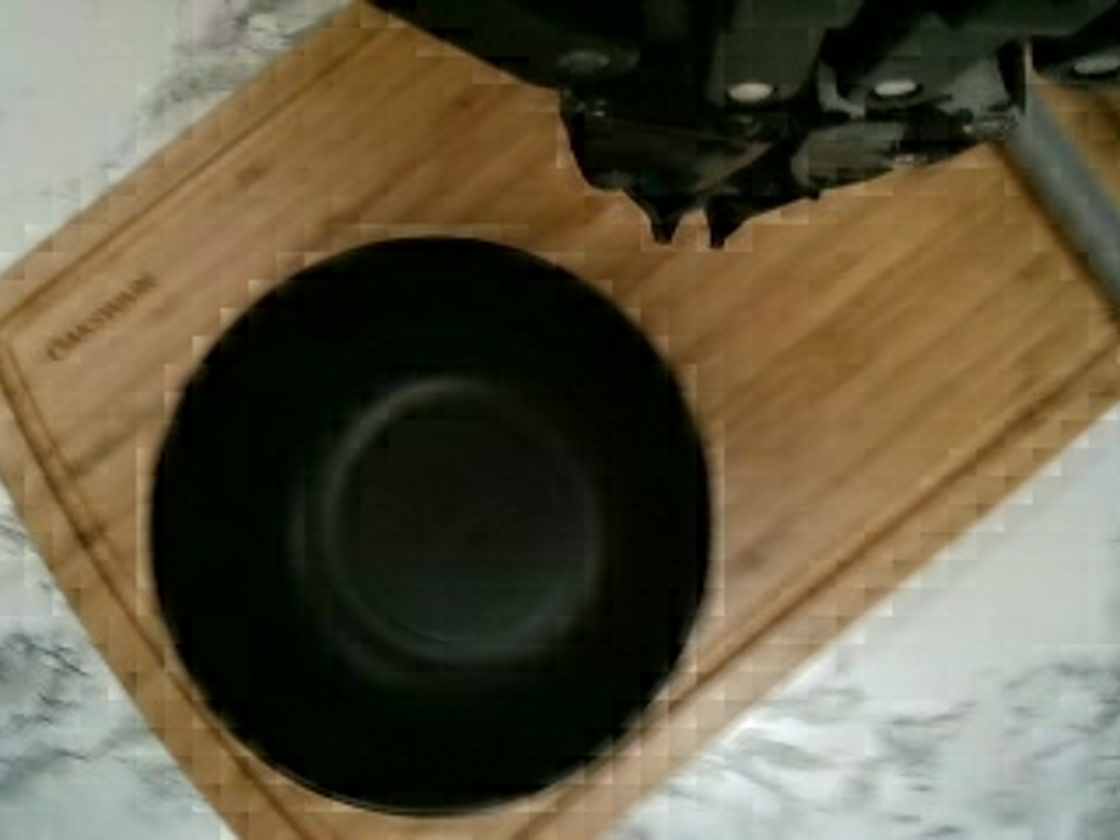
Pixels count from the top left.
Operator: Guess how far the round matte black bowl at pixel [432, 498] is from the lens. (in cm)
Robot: 38.3 cm.
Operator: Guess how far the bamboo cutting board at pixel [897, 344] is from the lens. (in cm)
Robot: 37.8 cm.
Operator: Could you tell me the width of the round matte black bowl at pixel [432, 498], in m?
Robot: 0.168 m.
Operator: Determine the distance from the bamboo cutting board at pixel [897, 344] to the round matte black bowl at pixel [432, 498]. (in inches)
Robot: 6.8 in.
